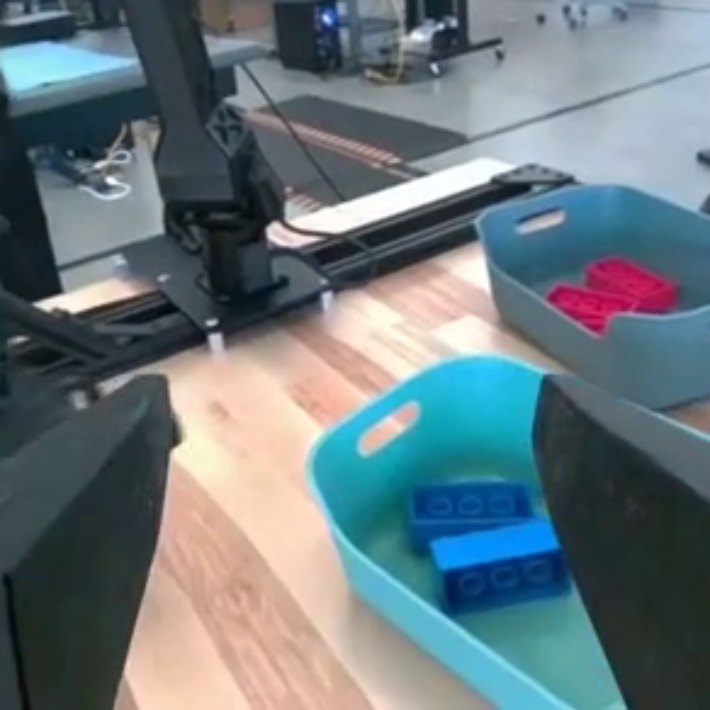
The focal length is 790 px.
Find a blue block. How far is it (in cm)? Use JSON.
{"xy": [499, 565], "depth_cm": 36.9}
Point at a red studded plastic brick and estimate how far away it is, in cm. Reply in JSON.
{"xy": [613, 273], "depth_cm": 62.0}
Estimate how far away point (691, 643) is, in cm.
7.3
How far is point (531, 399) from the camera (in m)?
0.43
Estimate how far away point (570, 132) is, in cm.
347.7
